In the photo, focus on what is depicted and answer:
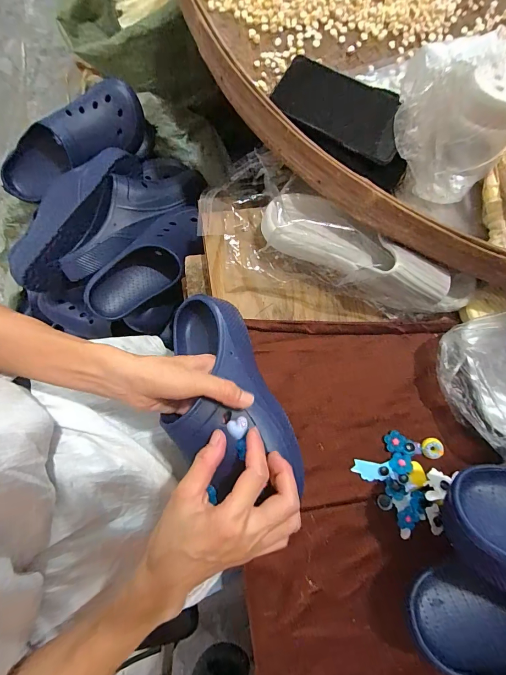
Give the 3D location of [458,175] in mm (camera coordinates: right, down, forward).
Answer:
(236, -185, 388)

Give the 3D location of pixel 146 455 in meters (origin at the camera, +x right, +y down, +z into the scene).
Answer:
(-0.136, 0.151, 0.432)

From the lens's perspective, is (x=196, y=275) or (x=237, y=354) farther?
(x=196, y=275)

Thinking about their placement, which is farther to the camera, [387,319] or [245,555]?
[387,319]

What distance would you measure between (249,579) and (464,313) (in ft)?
1.314

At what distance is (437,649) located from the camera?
0.978 feet

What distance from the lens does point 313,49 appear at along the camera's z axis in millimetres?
469

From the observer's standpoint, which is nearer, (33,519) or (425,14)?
(33,519)

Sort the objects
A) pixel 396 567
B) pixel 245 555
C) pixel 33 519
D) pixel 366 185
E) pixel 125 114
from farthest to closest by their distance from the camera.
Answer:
1. pixel 125 114
2. pixel 396 567
3. pixel 366 185
4. pixel 33 519
5. pixel 245 555

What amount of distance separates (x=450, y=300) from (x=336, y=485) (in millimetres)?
256

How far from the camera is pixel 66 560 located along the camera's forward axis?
35.2 cm

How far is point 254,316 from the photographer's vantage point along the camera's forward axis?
16.63 inches

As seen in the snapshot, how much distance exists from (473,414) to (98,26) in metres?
1.315

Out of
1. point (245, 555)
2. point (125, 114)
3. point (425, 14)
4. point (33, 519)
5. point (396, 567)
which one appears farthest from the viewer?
point (125, 114)

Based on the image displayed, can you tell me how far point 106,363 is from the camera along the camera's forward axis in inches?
11.88

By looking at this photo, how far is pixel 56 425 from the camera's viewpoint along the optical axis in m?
0.375

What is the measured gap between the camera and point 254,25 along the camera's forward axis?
47.7 centimetres

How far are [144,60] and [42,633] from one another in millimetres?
1125

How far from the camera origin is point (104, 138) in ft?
2.032

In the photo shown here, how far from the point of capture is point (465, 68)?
31.3cm

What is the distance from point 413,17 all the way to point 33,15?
5.554ft

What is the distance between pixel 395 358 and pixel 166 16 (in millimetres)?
902

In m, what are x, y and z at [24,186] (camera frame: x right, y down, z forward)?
(-0.436, -0.288, 0.644)
